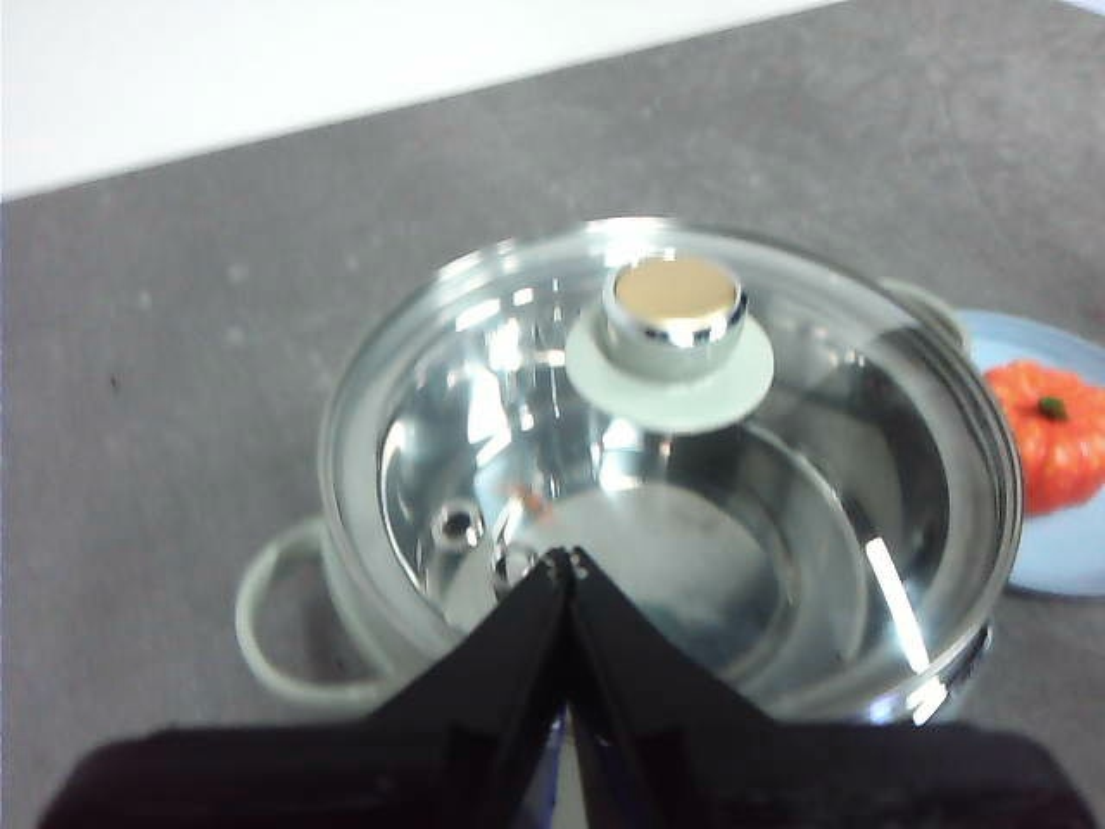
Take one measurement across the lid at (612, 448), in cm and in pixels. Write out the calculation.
Actual size ~ 24.2 cm
Opposite edges: (333, 398), (1018, 521)
Size in the image = sqrt((1018 - 333)**2 + (521 - 398)**2) = 696 px
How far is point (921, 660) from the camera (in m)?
0.221
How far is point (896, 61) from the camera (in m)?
0.800
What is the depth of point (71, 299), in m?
0.557
